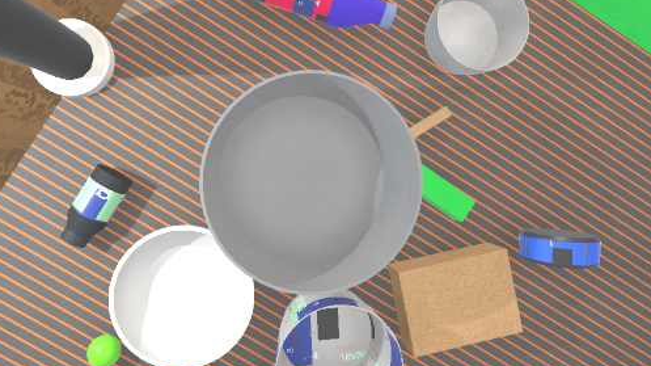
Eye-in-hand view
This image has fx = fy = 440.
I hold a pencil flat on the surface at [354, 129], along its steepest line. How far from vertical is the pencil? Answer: 89°
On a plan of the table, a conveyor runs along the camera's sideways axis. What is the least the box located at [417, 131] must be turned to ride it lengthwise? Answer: 31°
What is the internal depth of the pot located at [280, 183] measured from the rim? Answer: 13.0 cm
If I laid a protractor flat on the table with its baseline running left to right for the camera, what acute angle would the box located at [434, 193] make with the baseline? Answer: 34°
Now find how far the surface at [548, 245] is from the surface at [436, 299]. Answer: 14.1 cm
